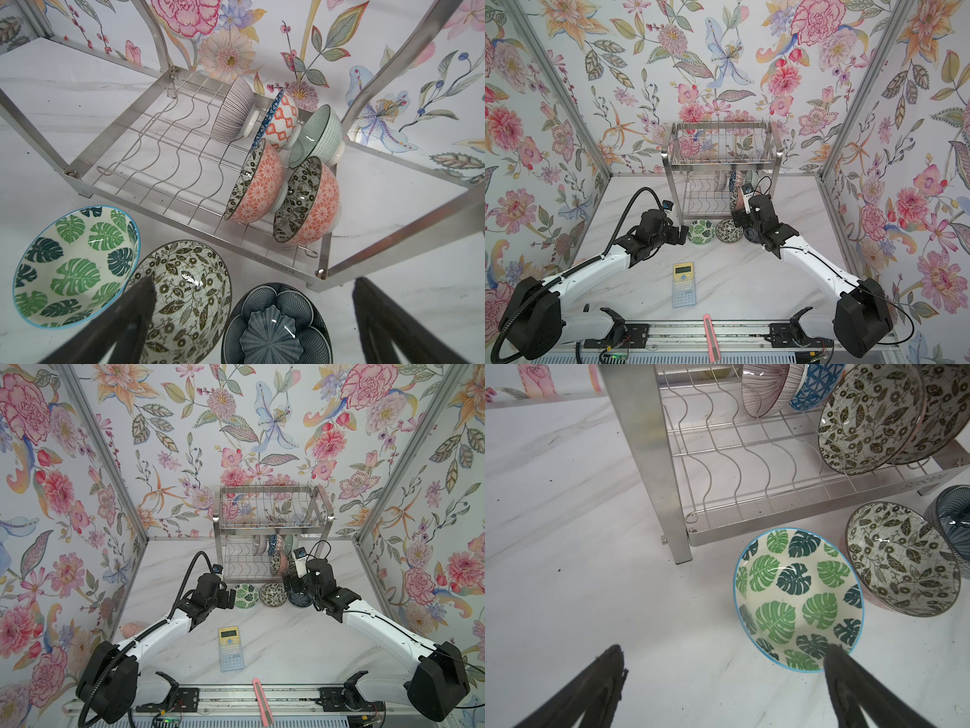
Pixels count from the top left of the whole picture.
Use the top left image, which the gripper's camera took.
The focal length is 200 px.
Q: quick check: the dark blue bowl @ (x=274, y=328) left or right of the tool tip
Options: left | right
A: right
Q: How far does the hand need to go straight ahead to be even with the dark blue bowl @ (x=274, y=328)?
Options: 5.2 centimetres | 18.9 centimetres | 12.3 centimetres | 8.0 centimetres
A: 8.0 centimetres
